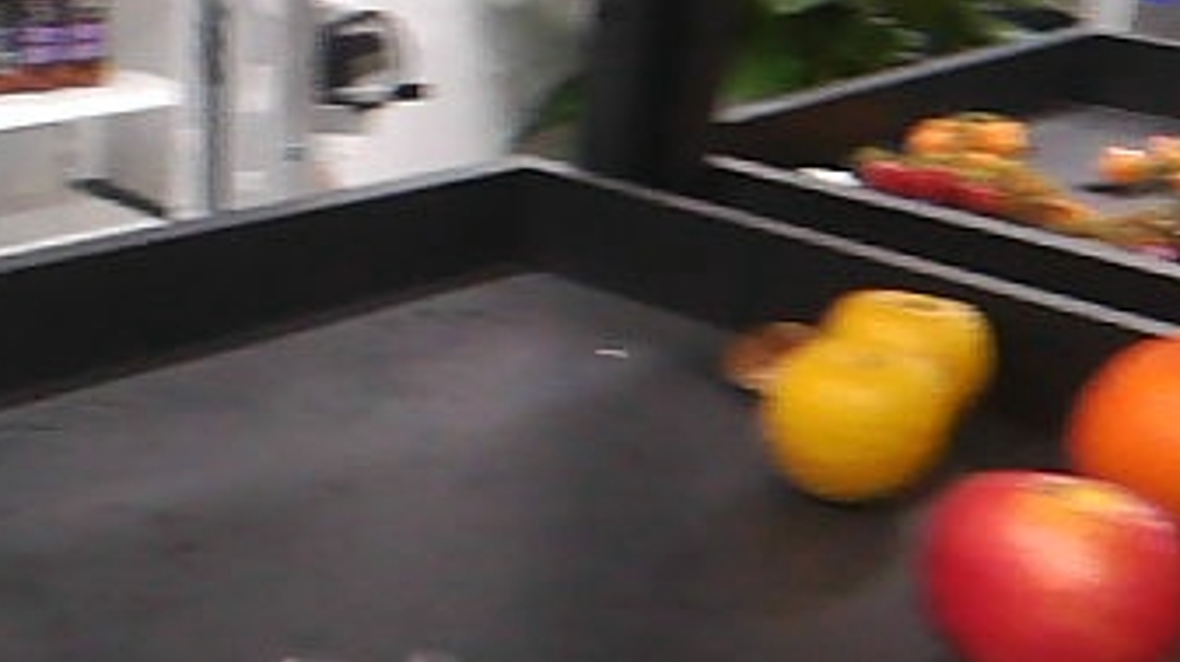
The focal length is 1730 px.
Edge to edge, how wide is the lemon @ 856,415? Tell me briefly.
Just about 9.1cm.
